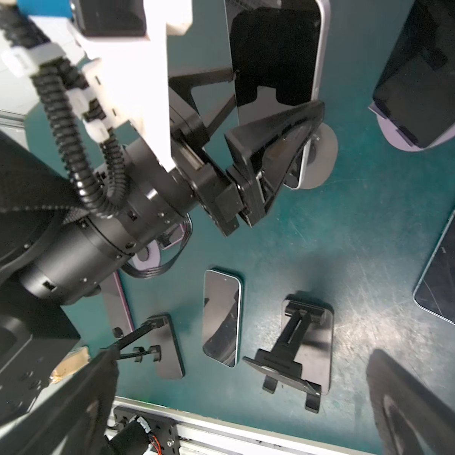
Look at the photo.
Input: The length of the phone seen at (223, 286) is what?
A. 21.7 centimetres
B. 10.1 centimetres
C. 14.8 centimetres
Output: C.
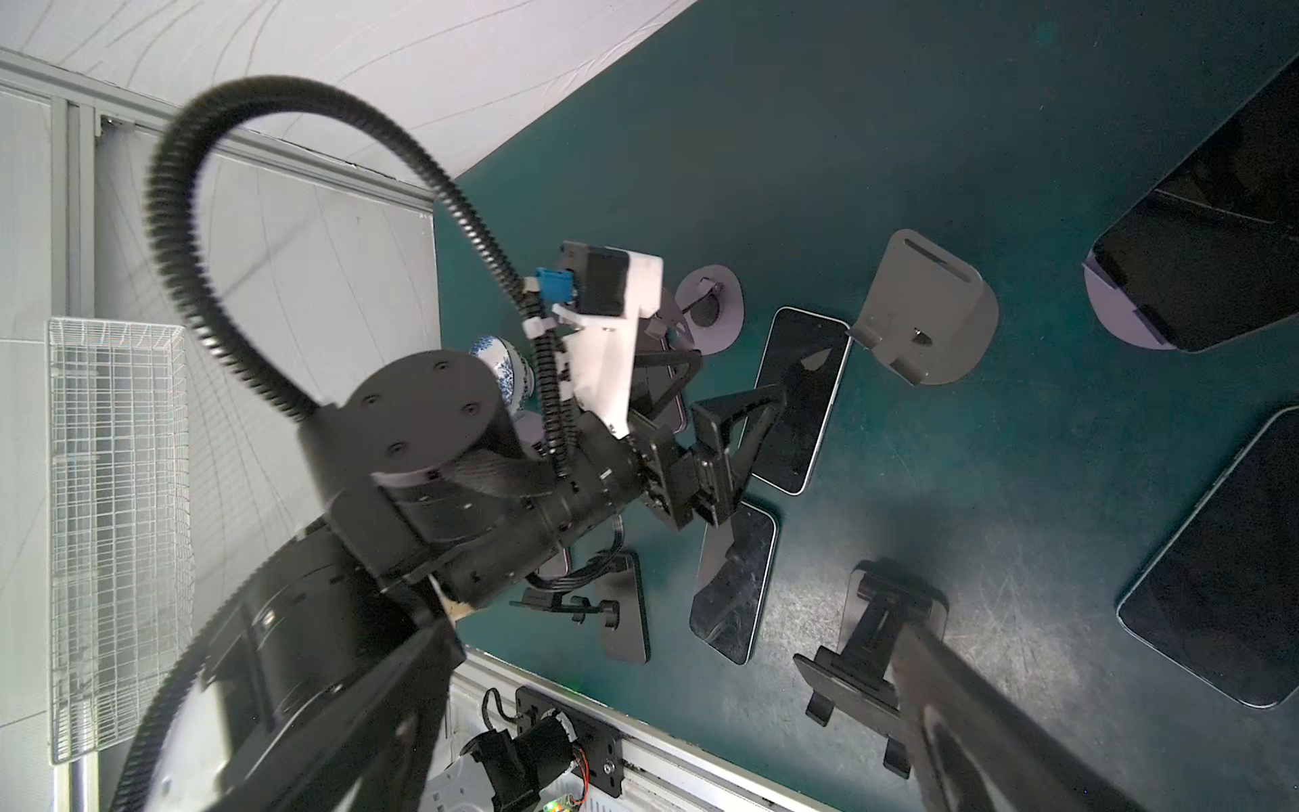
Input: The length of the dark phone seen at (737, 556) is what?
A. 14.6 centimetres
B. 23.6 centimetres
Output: A.
